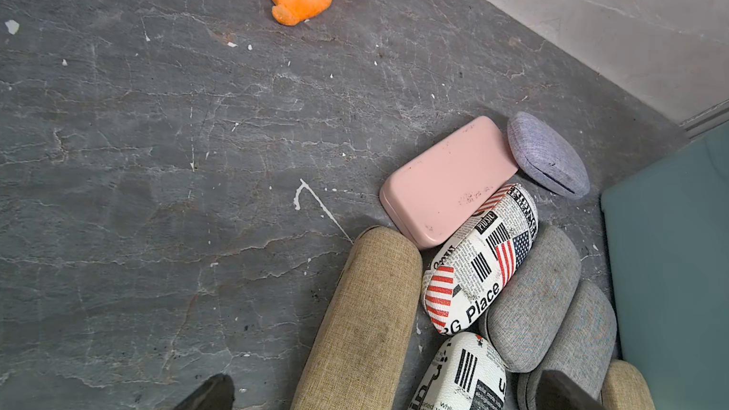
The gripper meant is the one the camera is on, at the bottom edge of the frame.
**How far are the fingers' ends from the tan fabric case located at column 351, row 363? Reply in plain English.**
About 111mm from the tan fabric case located at column 351, row 363.

